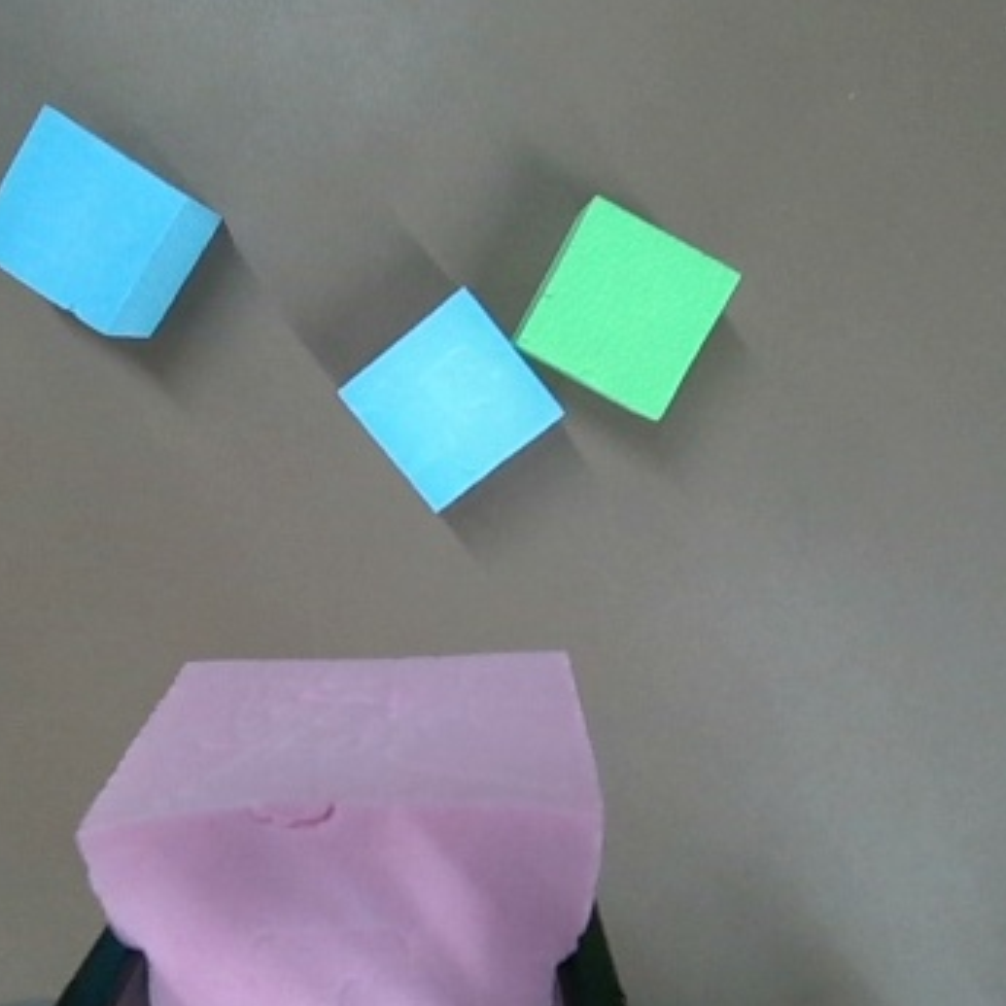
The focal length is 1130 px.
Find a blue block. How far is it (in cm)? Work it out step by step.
Location: (86, 228)
Edges: (6, 175), (179, 288)
Apparent span = √((179 - 6)² + (288 - 175)²) = 207 px
Actual span ≈ 7.6 cm
Depth = focal length · actual span / apparent span = 1130 · 7.6 / 207 = 41.5 cm
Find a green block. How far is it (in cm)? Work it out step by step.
Location: (631, 301)
Edges: (585, 383), (666, 234)
Apparent span = √((666 - 585)² + (383 - 234)²) = 170 px
Actual span ≈ 5.9 cm
Depth = focal length · actual span / apparent span = 1130 · 5.9 / 170 = 39.2 cm
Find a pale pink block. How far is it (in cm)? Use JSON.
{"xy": [345, 855], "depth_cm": 13.1}
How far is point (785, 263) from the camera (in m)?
0.462
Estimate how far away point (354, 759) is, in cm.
14.2
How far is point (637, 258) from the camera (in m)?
0.404
